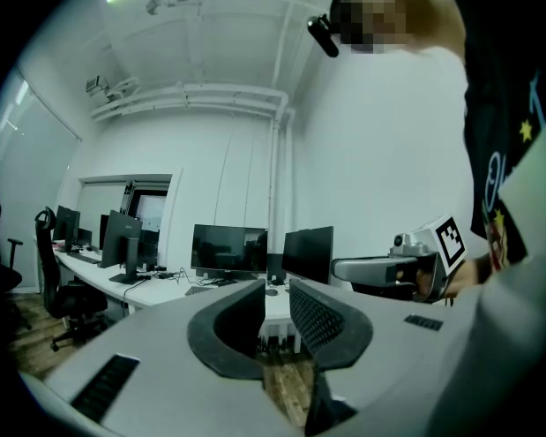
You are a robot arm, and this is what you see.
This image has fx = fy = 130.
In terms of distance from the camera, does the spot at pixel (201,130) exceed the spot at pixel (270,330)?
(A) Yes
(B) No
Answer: A
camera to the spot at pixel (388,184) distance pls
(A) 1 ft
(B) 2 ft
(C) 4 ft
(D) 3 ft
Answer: B
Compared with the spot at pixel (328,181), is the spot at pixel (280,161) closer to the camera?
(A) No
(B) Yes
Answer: A
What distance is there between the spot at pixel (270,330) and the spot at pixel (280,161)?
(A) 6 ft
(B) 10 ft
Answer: A
